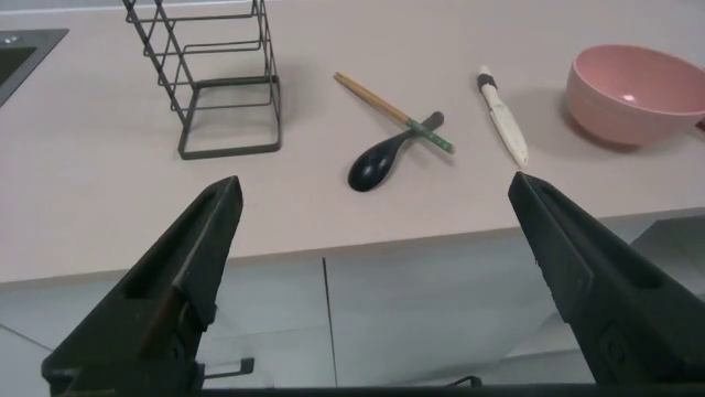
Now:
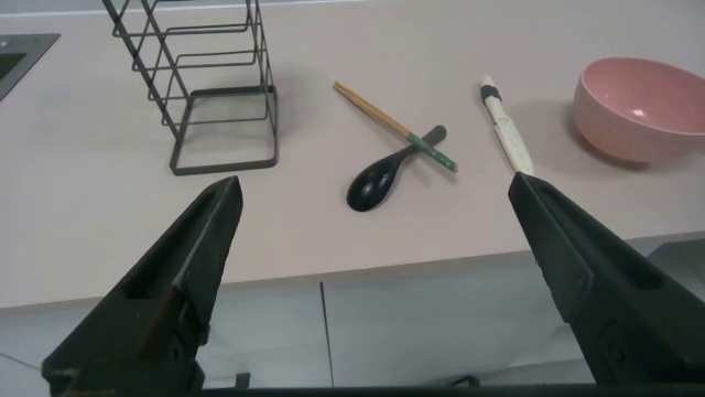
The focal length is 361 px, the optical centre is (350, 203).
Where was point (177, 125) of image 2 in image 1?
[185, 110]
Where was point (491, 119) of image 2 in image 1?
[487, 105]
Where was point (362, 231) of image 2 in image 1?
[363, 208]
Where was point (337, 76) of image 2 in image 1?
[337, 67]
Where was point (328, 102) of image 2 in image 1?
[329, 90]
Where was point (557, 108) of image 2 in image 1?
[551, 95]
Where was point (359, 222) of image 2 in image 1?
[359, 201]
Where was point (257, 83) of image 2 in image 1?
[261, 73]
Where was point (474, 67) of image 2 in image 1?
[471, 58]
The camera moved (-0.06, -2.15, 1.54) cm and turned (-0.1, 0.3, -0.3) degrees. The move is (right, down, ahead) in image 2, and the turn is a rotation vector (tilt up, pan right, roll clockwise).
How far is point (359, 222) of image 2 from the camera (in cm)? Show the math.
Match in image 1: (359, 201)
Lens distortion: small
Without the rotation = (359, 201) rotated by (0.1, -0.3, 0.3) degrees = (357, 200)
Parallax in y = 200 − 222 = -22 px
Pixels from centre = 200 − 203 = -3 px
Depth = (focal length × move down − pixels from centre × move ahead) / parallax = (361 × (-2.15) − (-3) × 1.54) / (-22) = (-776.15 − (-4.62)) / (-22) = -771.53 / (-22) = 35.1 cm
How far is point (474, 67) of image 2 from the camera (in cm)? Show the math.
Match in image 1: (471, 58)
Lens distortion: small
Without the rotation = (471, 58) rotated by (0.1, -0.3, 0.3) degrees = (470, 58)
Parallax in y = 58 − 67 = -9 px, too small to triangulate
Depth by eye ≈ 56.2 cm
